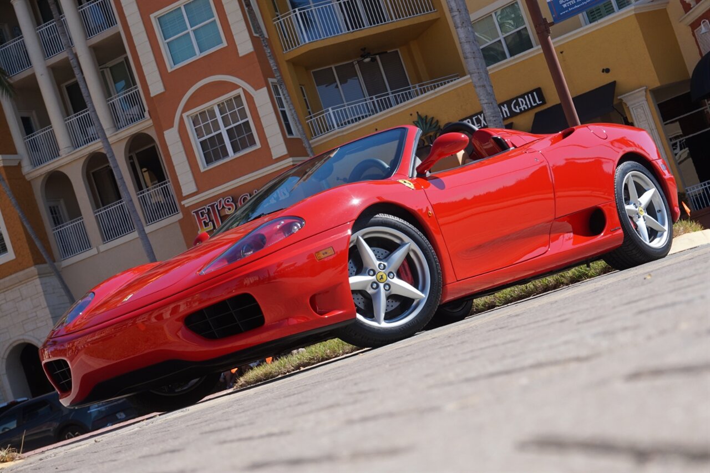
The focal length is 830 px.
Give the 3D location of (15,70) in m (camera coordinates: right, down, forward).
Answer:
(-11.84, -5.79, 29.09)

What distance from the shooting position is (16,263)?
28250mm

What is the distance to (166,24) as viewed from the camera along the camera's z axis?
24.9 metres

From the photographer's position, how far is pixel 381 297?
4.35m

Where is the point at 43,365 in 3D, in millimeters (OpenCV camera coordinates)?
(-1926, 798, 5164)

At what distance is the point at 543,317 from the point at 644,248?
3.89 metres

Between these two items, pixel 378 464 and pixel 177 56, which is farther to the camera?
pixel 177 56

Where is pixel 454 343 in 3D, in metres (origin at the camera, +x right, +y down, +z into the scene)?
(0.28, 0.30, 2.34)

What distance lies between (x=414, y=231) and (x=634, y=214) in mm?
2143

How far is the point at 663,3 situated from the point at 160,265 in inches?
743

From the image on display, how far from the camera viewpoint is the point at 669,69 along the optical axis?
20344 millimetres

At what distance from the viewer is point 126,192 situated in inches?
950

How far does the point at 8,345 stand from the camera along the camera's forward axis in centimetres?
2806

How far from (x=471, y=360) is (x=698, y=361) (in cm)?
74

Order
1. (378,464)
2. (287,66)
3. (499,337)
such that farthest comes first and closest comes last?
1. (287,66)
2. (499,337)
3. (378,464)

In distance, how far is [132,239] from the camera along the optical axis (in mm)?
27500

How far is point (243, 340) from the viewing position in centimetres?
416

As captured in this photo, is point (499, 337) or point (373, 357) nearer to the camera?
point (499, 337)

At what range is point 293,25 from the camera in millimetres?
24859

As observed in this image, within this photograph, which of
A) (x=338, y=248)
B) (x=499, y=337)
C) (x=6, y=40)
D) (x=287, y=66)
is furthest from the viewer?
(x=6, y=40)

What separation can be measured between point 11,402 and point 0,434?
761 millimetres

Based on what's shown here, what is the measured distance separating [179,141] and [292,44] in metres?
4.44

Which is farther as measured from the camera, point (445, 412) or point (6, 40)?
point (6, 40)
